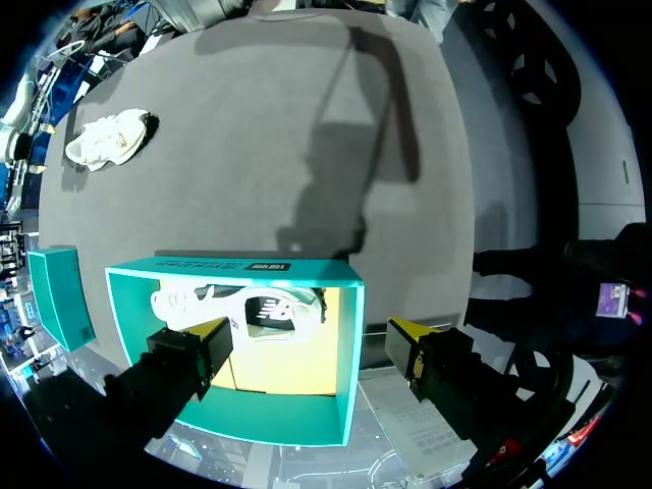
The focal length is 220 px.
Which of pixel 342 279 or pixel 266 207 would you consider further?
pixel 266 207

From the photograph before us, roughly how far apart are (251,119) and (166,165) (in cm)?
19.1

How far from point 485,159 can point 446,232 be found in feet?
4.32

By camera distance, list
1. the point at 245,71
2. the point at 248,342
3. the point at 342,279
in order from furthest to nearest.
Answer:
the point at 245,71, the point at 248,342, the point at 342,279

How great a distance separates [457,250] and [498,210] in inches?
50.60

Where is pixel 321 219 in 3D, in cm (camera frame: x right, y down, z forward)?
(0.4, -3.9, 34.4)

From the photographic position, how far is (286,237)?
1.131 ft

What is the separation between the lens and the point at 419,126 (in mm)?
332

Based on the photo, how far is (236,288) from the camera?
0.27m

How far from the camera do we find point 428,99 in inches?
12.85

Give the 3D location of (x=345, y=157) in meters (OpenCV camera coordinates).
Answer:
(0.044, -0.143, 0.335)

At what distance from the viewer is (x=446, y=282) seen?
36.2 centimetres

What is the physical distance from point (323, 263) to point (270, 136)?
23.0 centimetres

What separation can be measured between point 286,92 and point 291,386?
0.56m

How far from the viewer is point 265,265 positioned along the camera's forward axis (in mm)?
289

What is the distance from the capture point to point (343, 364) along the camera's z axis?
0.930 feet

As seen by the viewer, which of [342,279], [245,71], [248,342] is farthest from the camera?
[245,71]

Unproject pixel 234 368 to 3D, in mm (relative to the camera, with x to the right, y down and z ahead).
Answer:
(-169, 250, 358)

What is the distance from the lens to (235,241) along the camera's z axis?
343mm

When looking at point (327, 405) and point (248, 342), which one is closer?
point (248, 342)

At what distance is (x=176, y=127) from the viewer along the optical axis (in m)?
0.32

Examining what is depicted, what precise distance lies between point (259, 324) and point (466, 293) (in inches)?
15.83

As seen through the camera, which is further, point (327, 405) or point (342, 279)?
point (327, 405)
